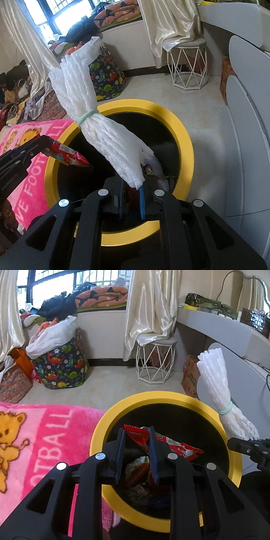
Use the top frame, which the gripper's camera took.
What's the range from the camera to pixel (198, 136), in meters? about 0.730m
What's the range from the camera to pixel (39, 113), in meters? about 1.115m
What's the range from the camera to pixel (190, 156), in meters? about 0.156m
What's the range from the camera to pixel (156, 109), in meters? about 0.229m
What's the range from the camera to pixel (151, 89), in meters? about 1.166m
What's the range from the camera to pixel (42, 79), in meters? about 1.261m
